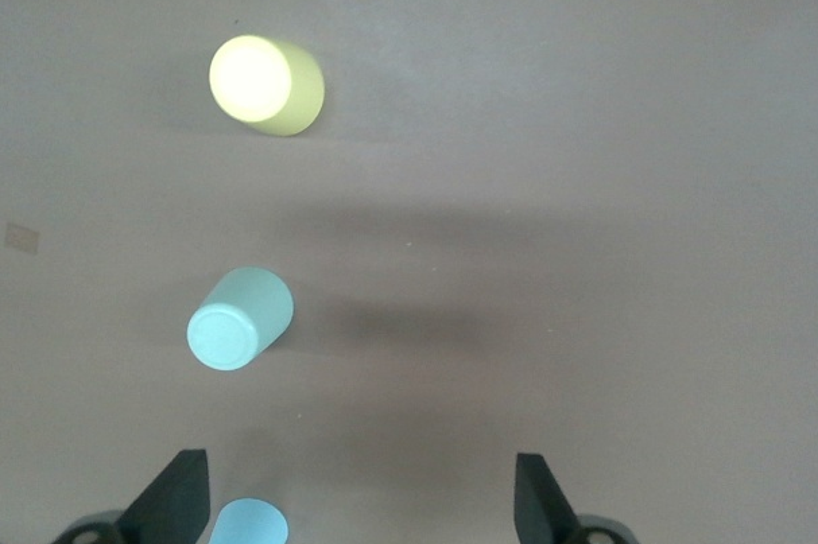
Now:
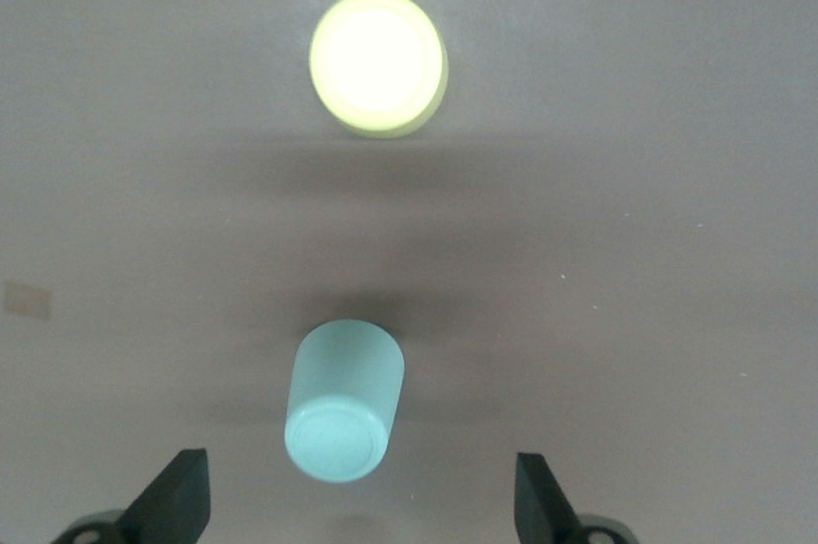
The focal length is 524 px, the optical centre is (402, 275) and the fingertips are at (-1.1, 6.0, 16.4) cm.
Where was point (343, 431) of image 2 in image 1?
[227, 331]
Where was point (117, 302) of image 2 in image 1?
[87, 242]
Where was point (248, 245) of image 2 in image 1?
[182, 206]
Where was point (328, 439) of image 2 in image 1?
[214, 335]
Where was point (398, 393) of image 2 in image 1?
[285, 325]
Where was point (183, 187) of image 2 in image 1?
[137, 161]
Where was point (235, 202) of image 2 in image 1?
[173, 174]
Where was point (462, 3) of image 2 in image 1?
[333, 47]
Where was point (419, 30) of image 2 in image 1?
[273, 61]
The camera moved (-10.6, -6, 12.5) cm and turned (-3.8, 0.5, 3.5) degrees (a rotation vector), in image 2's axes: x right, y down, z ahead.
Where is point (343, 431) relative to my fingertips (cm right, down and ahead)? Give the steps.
Match in image 1: (227, 331)
Lens distortion: small
With the camera's turn undone = (227, 331) rotated by (3.8, -0.5, -3.5) degrees = (226, 307)
Shift in y = 307 - 431 = -124 px
Pixels from centre = 307 - 275 = 32 px
Depth = (focal length * move down - pixels from centre * move ahead) / shift = (524 * (-6) - 32 * 12.5) / (-124) = (-3144 - 400) / (-124) = -3544 / (-124) = 28.6 cm
Right of the camera = (x - centre x) * depth / focal length = (343 - 402) * 28.6 / 524 = -3.2 cm
Down from the camera = (y - centre y) * depth / focal length = (431 - 275) * 28.6 / 524 = 8.5 cm
Offset = (right, down, depth) - fingertips = (-3.2, 8.5, 28.6) - (-1.1, 6.0, 16.4) = (-2.1, 2.5, 12.2) cm
Between the fingers? no
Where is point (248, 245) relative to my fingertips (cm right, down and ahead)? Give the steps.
Match in image 1: (182, 206)
Lens distortion: small
With the camera's turn undone = (182, 206) rotated by (3.8, -0.5, -3.5) degrees = (169, 184)
Shift in x = 169 - 248 = -79 px
Pixels from centre = 169 - 402 = -233 px
Depth = (focal length * move right - pixels from centre * move ahead) / shift = (524 * (-10.6) - (-233) * 12.5) / (-79) = (-5554.4 - (-2912.5)) / (-79) = -2641.9 / (-79) = 33.4 cm
Right of the camera = (x - centre x) * depth / focal length = (248 - 402) * 33.4 / 524 = -9.8 cm
Down from the camera = (y - centre y) * depth / focal length = (245 - 275) * 33.4 / 524 = -1.9 cm
Offset = (right, down, depth) - fingertips = (-9.8, -1.9, 33.4) - (-1.1, 6.0, 16.4) = (-8.7, -7.9, 17.0) cm
Between the fingers? no
